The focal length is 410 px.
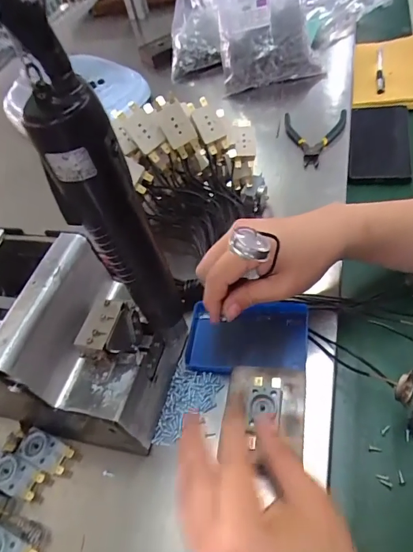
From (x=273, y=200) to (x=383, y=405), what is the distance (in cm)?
28.4

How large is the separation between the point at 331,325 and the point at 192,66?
0.619 m

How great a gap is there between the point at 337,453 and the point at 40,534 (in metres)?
0.248

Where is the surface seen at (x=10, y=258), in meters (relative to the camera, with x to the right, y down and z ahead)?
(-0.178, -0.016, 0.373)

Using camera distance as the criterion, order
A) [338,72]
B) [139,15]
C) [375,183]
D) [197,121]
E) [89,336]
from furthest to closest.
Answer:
1. [139,15]
2. [338,72]
3. [375,183]
4. [197,121]
5. [89,336]

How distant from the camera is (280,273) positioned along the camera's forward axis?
33.1 cm

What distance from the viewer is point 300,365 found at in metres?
0.372

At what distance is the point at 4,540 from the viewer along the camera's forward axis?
32.2 cm

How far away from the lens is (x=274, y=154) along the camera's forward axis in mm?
588

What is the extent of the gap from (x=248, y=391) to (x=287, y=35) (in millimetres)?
589

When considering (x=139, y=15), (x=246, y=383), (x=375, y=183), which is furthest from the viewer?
(x=139, y=15)

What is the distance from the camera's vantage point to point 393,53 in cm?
79.5

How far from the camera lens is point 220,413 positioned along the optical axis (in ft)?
1.188

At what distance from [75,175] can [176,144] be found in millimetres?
216

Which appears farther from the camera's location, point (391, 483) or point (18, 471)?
point (18, 471)

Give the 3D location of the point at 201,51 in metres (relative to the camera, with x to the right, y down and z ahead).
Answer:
(-0.009, -0.419, 0.756)

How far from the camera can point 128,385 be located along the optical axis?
1.022ft

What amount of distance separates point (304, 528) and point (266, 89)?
2.253 feet

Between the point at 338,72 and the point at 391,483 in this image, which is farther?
the point at 338,72

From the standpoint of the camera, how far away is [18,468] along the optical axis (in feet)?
1.166

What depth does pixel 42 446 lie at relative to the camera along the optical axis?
362 millimetres

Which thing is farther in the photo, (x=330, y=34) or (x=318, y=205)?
(x=330, y=34)

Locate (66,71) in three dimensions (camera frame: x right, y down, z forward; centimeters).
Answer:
(-6.0, -8.8, 17.5)
